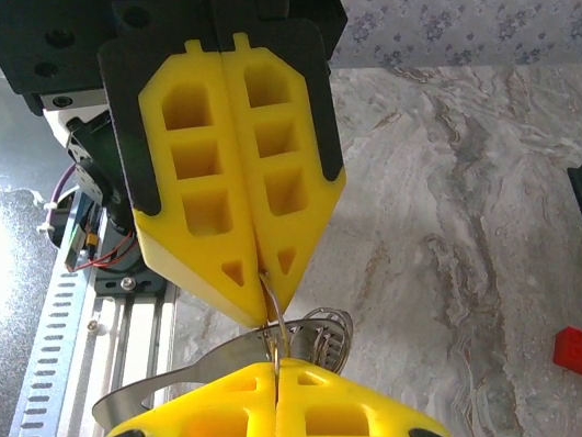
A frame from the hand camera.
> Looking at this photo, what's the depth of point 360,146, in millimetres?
549 millimetres
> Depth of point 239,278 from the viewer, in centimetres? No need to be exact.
10 centimetres
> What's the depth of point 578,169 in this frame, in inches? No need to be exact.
21 inches
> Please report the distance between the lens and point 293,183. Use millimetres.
107 millimetres
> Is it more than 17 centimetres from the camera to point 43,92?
no
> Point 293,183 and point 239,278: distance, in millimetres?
27 millimetres
